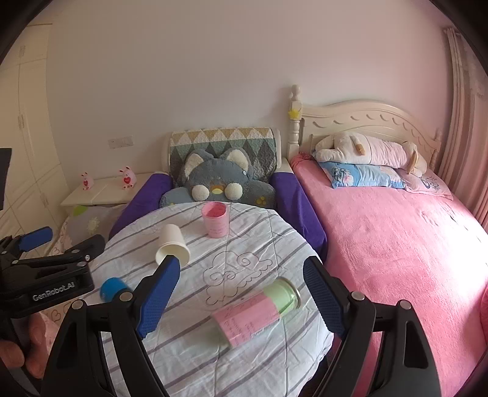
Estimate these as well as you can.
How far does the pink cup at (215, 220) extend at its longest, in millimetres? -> It measures roughly 91 millimetres.
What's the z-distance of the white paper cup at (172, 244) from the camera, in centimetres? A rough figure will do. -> I'd estimate 35 centimetres.
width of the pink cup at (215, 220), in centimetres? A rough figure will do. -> Probably around 6 centimetres.
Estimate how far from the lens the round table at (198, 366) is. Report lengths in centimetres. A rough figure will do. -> Depth: 21 centimetres.
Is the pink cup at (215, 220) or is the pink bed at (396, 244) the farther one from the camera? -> Looks like the pink bed.
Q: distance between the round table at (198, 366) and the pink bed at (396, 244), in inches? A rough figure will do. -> That's roughly 32 inches.
